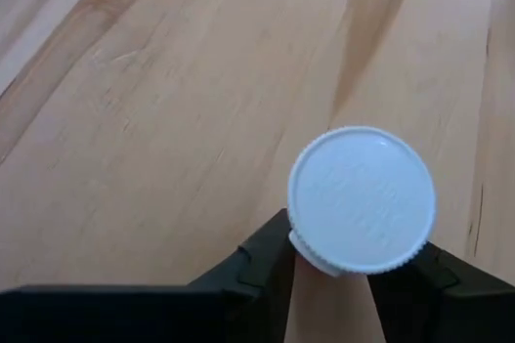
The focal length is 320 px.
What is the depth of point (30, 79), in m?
0.109
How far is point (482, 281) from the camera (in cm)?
6.1
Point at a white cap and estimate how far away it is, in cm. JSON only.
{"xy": [360, 183], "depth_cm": 6.4}
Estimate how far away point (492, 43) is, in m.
0.193
